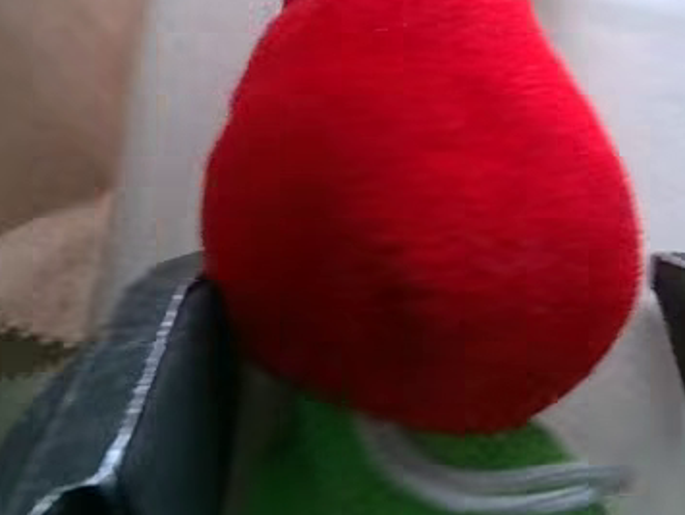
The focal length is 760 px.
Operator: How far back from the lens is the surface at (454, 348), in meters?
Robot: 0.07 m
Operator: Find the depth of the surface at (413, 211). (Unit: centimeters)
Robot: 7 cm
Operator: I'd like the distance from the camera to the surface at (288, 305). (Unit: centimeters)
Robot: 8 cm
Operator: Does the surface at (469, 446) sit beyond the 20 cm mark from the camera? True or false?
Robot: false
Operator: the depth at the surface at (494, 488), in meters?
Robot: 0.09 m
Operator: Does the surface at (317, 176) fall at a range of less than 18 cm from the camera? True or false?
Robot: true
